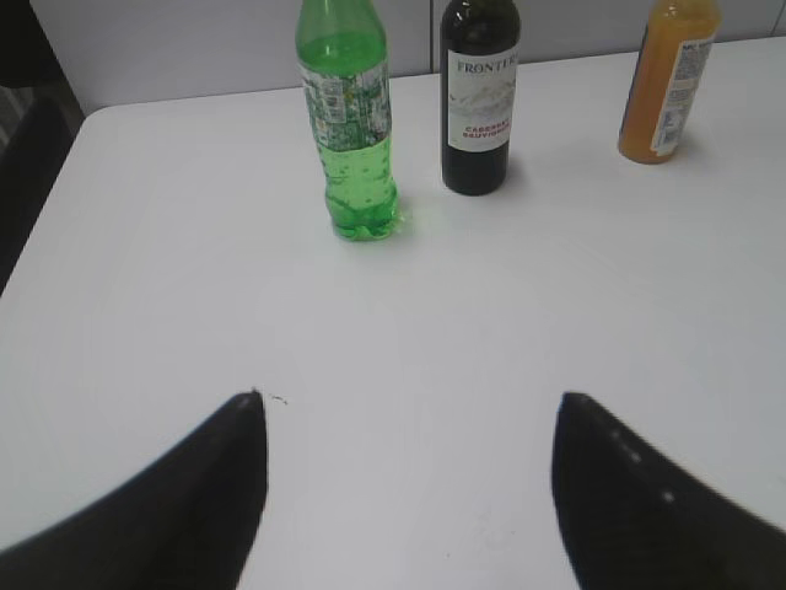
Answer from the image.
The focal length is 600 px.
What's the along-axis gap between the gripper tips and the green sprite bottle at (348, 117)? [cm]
33 centimeters
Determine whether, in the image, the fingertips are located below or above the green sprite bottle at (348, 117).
below
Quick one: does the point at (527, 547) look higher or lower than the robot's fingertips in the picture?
lower
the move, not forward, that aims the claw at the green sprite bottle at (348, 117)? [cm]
left 4 centimeters, up 3 centimeters
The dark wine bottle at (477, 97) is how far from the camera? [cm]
46 centimeters
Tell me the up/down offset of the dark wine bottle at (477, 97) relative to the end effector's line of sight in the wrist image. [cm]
up 4 centimeters
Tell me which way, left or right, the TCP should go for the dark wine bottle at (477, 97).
right
